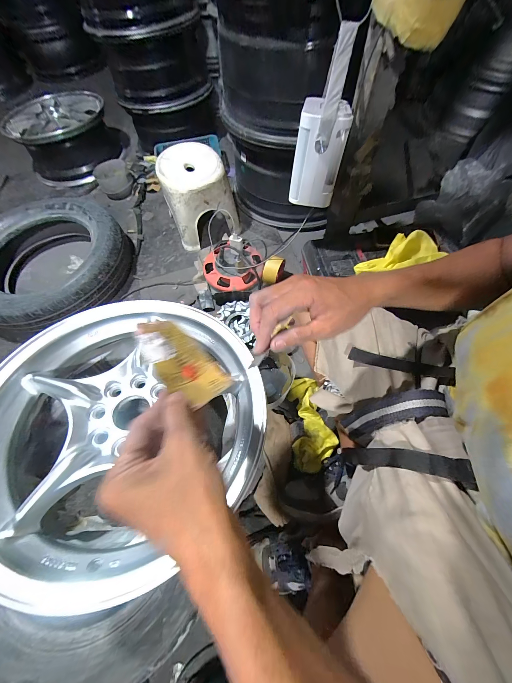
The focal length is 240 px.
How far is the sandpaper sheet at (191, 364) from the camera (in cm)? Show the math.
Endpoints: (138, 324), (211, 400)
Real size ≈ 11.6 cm
Size in the image = √((211 - 138)² + (400 - 324)²) = 105 px
Distance from the camera = focal length · real size / size in the image = 240 · 11.6 / 105 = 26.5 cm
